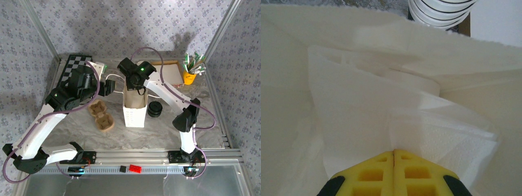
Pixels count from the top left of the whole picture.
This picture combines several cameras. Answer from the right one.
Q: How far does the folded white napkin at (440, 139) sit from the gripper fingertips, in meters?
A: 0.029 m
